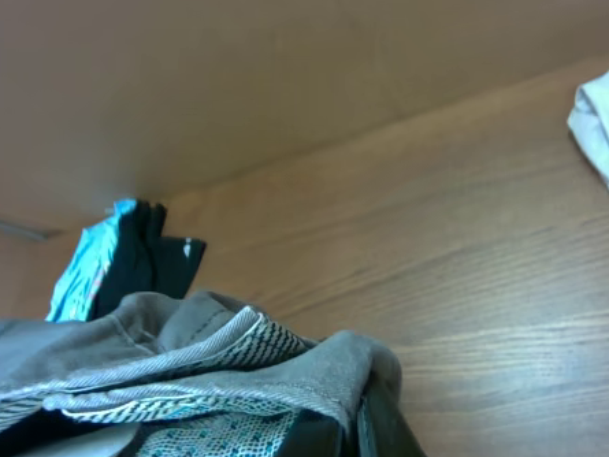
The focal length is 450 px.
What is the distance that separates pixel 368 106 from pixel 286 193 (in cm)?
21.1

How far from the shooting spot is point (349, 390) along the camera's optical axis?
0.080 meters

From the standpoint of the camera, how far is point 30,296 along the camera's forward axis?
3.430 ft

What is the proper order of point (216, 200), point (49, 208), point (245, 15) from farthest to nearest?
point (49, 208), point (216, 200), point (245, 15)

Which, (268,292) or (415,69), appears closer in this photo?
(415,69)

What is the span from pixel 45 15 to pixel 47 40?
0.040 m

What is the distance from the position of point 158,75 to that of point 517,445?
0.658m

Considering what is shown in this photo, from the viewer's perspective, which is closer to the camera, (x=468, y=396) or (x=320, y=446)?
(x=320, y=446)

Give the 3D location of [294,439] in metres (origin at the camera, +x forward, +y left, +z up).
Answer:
(0.063, 0.001, -0.030)

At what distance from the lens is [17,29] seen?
574 mm

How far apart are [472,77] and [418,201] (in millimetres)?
209

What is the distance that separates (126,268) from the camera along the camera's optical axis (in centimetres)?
87.2

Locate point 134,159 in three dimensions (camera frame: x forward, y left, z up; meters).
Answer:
(0.825, 0.299, 0.123)

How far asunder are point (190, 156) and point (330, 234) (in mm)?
303

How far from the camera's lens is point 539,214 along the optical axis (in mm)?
559

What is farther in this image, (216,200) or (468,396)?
(216,200)

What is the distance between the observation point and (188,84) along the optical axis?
66.2 cm

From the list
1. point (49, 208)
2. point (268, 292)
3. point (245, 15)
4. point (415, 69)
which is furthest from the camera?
point (49, 208)

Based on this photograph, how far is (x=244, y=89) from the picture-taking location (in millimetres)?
673

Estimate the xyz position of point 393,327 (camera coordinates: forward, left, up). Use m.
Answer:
(0.597, -0.122, -0.135)

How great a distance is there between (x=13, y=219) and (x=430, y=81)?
0.916 meters

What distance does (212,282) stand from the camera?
0.796 meters

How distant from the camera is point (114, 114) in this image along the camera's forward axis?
0.715 m
